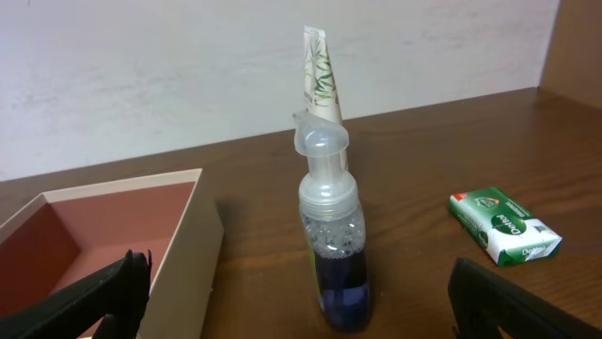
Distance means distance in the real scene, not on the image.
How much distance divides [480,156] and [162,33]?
52.9cm

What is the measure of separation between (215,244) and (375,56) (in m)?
0.427

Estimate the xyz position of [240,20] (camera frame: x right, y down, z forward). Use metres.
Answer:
(-0.094, -0.240, 0.494)

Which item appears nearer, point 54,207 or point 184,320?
point 184,320

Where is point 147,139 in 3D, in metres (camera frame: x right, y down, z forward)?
(-0.290, -0.054, 0.584)

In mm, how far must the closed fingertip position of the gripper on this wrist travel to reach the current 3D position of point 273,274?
233

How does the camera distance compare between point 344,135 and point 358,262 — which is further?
point 358,262

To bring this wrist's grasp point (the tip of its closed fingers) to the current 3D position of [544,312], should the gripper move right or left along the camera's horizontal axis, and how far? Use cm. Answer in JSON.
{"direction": "right", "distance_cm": 5.1}

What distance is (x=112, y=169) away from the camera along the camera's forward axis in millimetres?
579

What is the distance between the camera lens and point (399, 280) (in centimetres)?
28.7

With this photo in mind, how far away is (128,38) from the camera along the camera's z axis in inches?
19.32

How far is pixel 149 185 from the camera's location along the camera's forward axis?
33.2 centimetres

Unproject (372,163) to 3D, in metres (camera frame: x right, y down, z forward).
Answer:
(0.114, -0.007, 0.471)

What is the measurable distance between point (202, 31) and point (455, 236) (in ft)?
1.547

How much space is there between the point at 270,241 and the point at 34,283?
0.811 feet

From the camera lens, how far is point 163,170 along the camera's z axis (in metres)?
0.540

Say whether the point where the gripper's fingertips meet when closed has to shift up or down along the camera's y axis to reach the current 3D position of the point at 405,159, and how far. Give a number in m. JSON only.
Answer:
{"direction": "up", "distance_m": 0.048}

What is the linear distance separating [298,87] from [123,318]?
0.516 metres

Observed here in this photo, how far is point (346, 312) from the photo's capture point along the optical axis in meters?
0.234

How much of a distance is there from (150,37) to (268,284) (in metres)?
0.434

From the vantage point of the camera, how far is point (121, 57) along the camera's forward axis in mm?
505

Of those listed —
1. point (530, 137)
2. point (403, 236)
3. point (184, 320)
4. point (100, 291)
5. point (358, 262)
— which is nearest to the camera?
point (100, 291)

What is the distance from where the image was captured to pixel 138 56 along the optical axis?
506 millimetres

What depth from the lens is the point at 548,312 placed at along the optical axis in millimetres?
62

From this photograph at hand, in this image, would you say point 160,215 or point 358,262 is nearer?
point 358,262

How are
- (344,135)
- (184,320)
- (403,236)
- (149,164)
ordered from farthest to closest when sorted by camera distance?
(149,164) > (403,236) > (184,320) > (344,135)

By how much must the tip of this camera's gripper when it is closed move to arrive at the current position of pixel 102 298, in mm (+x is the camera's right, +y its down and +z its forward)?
(-48, -3, -21)
